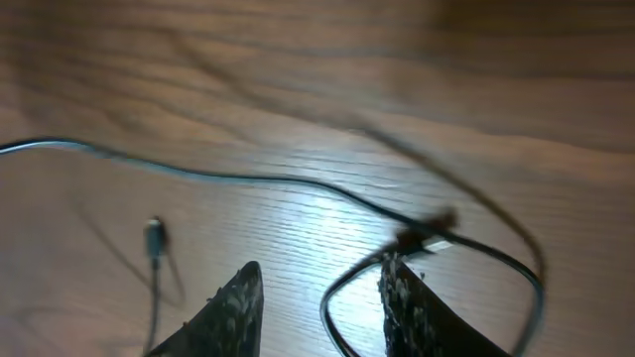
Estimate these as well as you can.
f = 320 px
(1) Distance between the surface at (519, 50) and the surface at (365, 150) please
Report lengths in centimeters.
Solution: about 8.0 centimetres
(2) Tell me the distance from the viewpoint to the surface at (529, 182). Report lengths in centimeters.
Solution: about 15.2 centimetres
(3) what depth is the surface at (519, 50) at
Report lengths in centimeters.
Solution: about 13.6 centimetres
